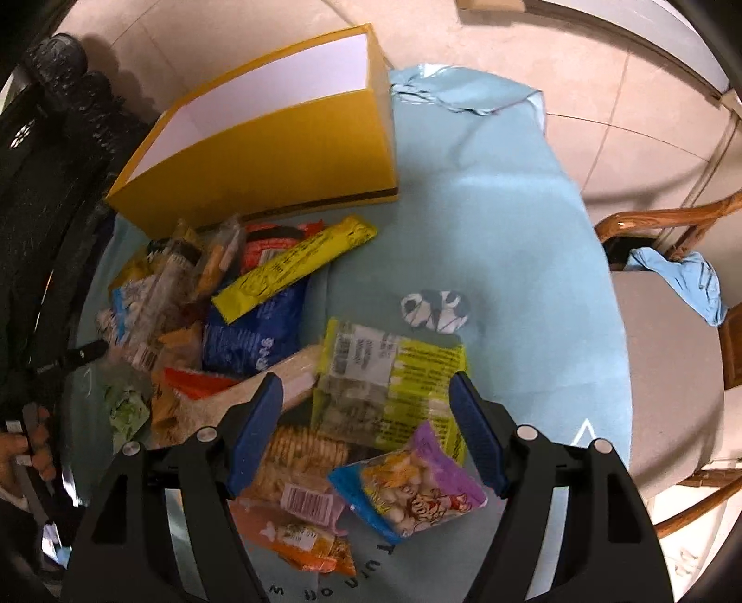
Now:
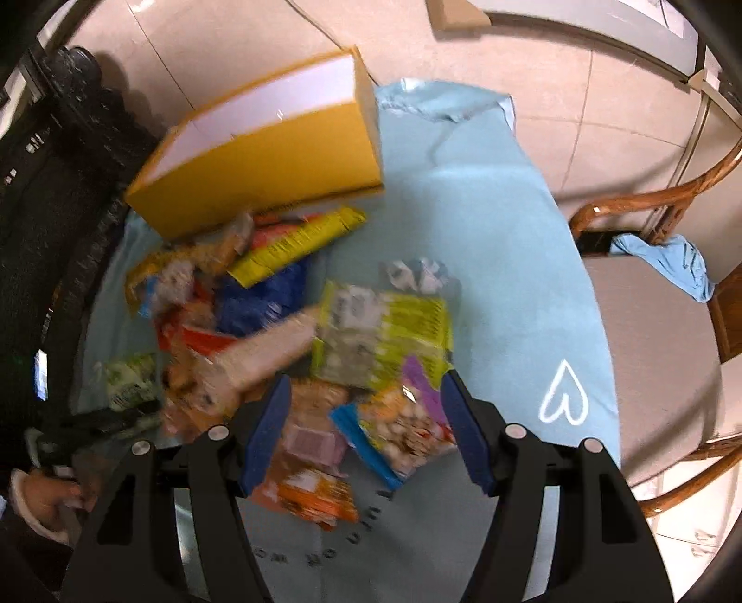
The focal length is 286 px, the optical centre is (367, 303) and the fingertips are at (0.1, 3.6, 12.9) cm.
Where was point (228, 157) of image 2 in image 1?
[221, 150]
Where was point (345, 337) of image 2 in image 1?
[349, 390]
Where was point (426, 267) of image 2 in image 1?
[444, 300]
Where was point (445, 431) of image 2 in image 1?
[453, 501]
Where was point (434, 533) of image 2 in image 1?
[431, 586]
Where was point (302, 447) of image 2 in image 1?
[299, 507]
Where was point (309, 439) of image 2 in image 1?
[306, 499]
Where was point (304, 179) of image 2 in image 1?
[305, 180]
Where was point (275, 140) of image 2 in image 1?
[274, 132]
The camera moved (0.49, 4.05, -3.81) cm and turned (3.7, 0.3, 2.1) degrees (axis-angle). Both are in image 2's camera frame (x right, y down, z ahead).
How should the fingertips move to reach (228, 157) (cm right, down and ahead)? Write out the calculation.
Match in image 1: (221, 150)
Lens distortion: too large to triangulate
Estimated depth ≈ 23.0 cm
Right of the camera ≈ -13.7 cm
Down from the camera ≈ -14.4 cm
From the fingertips = (right, down, depth) − fingertips = (-13.7, -14.4, 23.0) − (0.1, 3.6, 12.9) = (-13.8, -18.0, 10.1) cm
Would closing now pinch that exact spot? no
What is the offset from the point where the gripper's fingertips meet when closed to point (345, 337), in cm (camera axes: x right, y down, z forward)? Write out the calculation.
Match in image 1: (349, 390)
Lens distortion: small
With the camera's turn undone = (349, 390) rotated by (-3.7, -0.3, -2.1) degrees = (351, 411)
Shift in y = 411 − 337 = 74 px
Pixels from centre = 411 − 303 = 108 px
Depth = (focal length × move down − pixels from centre × move ahead) ÷ shift = (286 × 4.05 − 108 × (-3.81)) ÷ 74 = (1158.3 − (-411.48)) ÷ 74 = 1569.78 ÷ 74 = 21.2 cm
Right of the camera = (x − centre x) × depth ÷ focal length = (345 − 367) × 21.2 ÷ 286 = -1.6 cm
Down from the camera = (y − centre y) × depth ÷ focal length = (337 − 303) × 21.2 ÷ 286 = 2.5 cm
From the fingertips = (right, down, depth) − fingertips = (-1.6, 2.5, 21.2) − (0.1, 3.6, 12.9) = (-1.7, -1.1, 8.3) cm
Would closing now pinch that exact spot? no
